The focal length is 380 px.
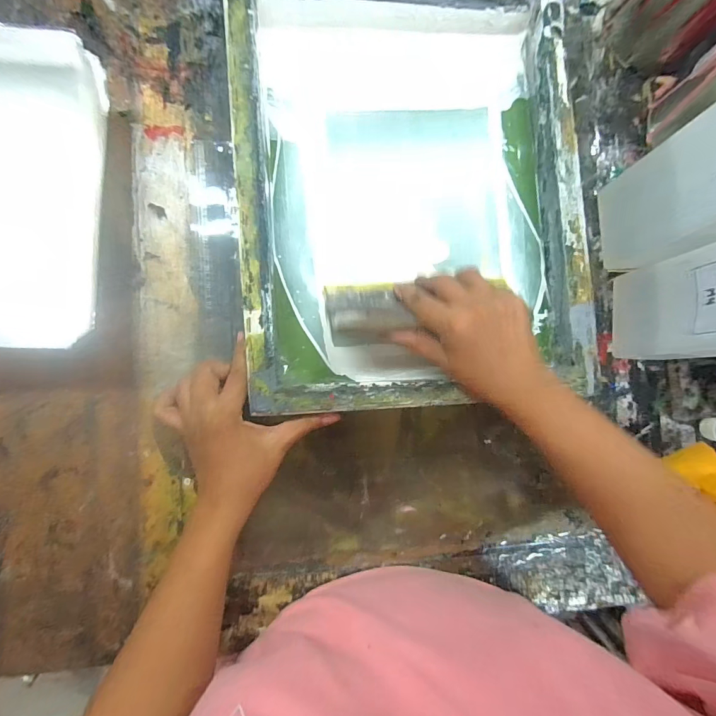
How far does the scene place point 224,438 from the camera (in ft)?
1.121

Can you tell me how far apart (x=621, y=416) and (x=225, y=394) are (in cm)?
43.2

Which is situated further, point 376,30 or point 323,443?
point 323,443

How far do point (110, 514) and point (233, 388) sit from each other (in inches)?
7.25

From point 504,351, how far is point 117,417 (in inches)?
15.05

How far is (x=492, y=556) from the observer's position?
409 millimetres

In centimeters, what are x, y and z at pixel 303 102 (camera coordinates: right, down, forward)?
(-5.8, -27.4, 41.5)

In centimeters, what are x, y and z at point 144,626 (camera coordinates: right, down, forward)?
(-18.0, 22.7, 32.6)

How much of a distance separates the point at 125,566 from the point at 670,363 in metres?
0.625

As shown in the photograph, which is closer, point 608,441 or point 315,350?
point 608,441

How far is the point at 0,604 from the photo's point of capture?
1.219ft

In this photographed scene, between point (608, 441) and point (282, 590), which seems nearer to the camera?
point (608, 441)

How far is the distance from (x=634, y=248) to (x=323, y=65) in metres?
0.385

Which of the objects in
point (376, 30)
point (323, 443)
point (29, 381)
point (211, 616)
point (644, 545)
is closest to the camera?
point (644, 545)

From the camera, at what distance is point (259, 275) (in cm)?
36.6

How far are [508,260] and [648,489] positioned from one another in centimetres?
26.1

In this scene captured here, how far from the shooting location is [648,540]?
281mm

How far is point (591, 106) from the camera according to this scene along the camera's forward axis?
442 millimetres

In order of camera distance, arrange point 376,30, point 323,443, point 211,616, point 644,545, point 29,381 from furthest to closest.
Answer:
point 323,443, point 376,30, point 29,381, point 211,616, point 644,545

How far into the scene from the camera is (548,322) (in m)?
0.418

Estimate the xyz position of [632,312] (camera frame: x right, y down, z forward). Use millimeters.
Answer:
(294, -49, 399)

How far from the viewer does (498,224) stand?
42.8cm

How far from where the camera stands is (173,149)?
409 millimetres
